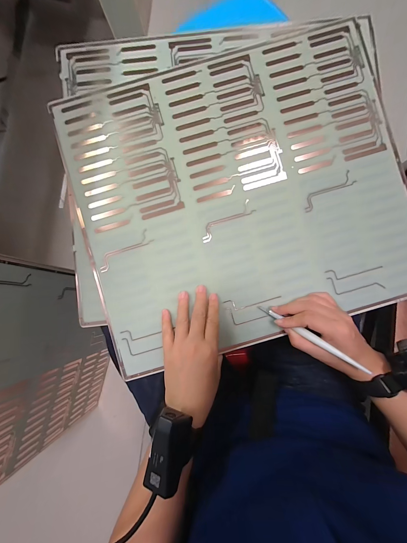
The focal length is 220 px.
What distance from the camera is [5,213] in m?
0.746

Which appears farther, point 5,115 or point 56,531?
point 56,531

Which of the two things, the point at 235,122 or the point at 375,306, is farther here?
the point at 235,122

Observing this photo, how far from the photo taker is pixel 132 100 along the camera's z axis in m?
0.362

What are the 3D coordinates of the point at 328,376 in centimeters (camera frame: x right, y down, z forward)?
(20.0, 17.1, 33.8)

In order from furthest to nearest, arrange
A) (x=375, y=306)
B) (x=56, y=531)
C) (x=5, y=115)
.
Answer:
(x=56, y=531), (x=5, y=115), (x=375, y=306)

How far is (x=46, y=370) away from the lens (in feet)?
1.553

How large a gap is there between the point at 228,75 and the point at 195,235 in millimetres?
248

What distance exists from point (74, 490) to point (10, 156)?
1.913 m

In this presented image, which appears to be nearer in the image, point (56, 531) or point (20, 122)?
point (20, 122)

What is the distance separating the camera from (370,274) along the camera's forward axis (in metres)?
0.328

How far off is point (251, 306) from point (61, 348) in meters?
0.468

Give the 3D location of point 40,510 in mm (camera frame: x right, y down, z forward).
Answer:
(-997, 1469, 1239)

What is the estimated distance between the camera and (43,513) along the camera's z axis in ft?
4.080

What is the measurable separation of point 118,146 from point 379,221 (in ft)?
1.343

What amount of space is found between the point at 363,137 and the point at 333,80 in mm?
100

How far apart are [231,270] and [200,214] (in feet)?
0.316

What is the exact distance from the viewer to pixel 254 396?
0.325 metres

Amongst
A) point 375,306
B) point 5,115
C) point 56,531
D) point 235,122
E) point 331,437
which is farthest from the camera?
point 56,531

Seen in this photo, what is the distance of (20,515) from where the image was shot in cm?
118.2

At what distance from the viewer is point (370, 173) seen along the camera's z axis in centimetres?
33.9

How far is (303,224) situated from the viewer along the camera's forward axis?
33.7cm

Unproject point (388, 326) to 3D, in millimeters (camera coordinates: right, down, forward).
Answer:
(406, 125, 470)
